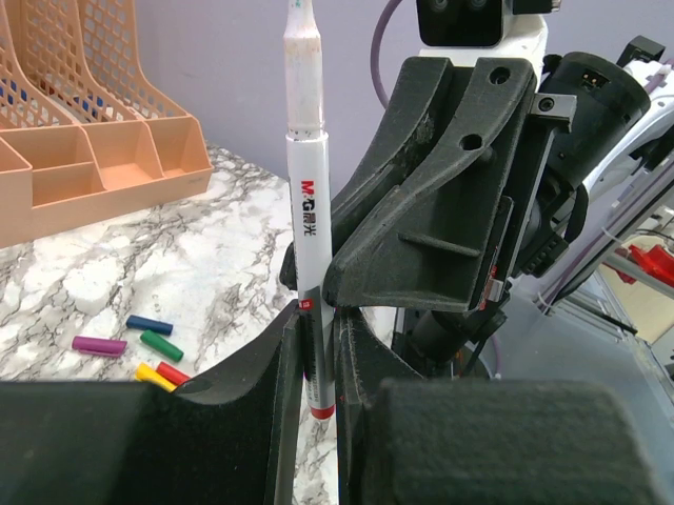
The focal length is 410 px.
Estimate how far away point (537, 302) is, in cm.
79.3
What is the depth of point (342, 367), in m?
0.087
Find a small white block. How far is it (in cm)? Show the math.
Position in the image: (91, 297)
Opposite edges: (69, 297), (116, 276)
Span in the image = √((116 - 69)² + (297 - 276)²) = 51 px
Real span ≈ 4.8 cm
Depth = focal length · real span / span in the image = 410 · 4.8 / 51 = 38.6 cm
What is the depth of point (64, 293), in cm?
39.1
